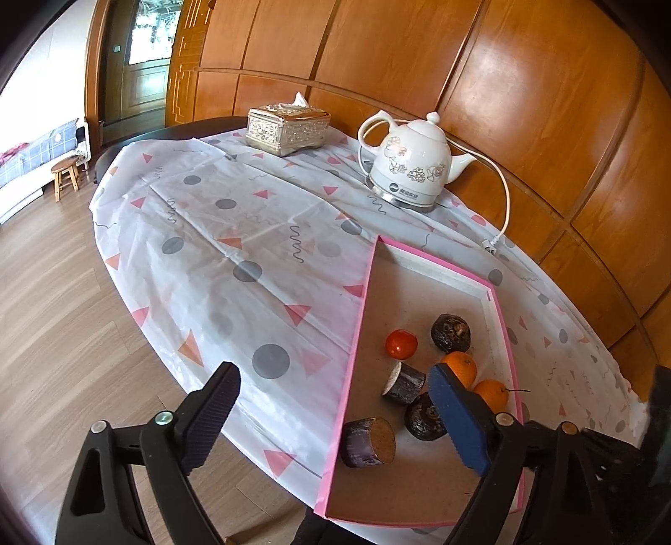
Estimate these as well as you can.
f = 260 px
1. Can you tell how far pixel column 523, row 253 is from the camera?
A) 46.6 centimetres
B) 90.8 centimetres
A)
2. How far apart, point to point, are pixel column 363, row 453 and pixel column 523, row 253?
A) 35.5 centimetres
B) 56.2 centimetres
B)
3. What's the depth to pixel column 160, row 105?
A) 610.7 centimetres
B) 235.9 centimetres
C) 379.6 centimetres
B)
4. Can you tell how far pixel column 399, row 484 is from the camera?
A) 15.3 centimetres
B) 5.7 centimetres
C) 9.4 centimetres
A)
5. Camera distance of pixel column 471, row 322?
A) 75.0 centimetres
B) 47.1 centimetres
C) 29.6 centimetres
C)
6. Depth to pixel column 363, row 453, please.
A) 13.7 centimetres
B) 7.2 centimetres
A)
